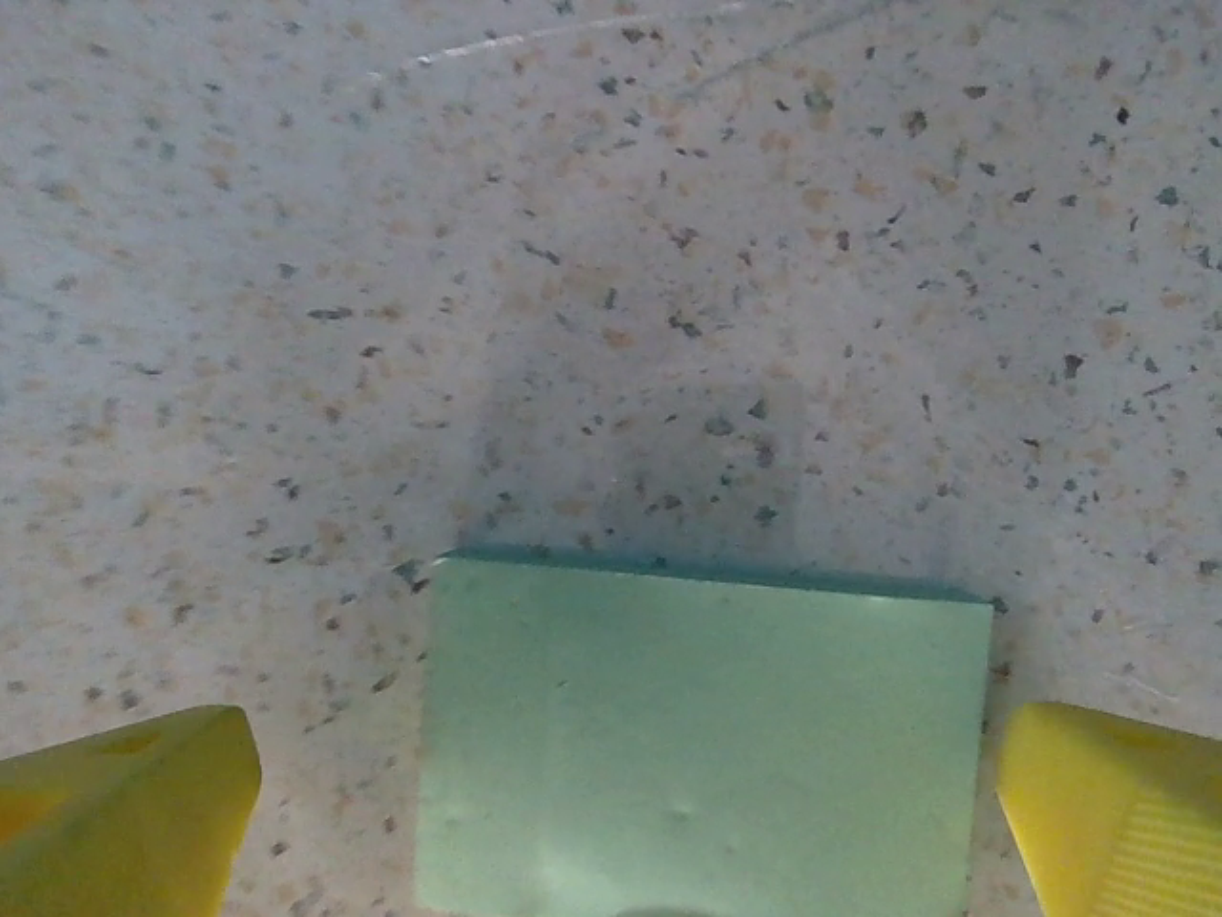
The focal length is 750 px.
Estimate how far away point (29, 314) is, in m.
0.123
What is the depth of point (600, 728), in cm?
10.3
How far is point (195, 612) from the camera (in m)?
0.121
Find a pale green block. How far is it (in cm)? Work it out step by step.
Location: (646, 744)
Edges: (422, 732), (973, 776)
Span in the image = sqrt((973 - 422)^2 + (776 - 732)^2) = 553 px
Real span: about 7.6 cm
Distance = focal length * real span / span in the image = 750 * 7.6 / 553 = 10.3 cm
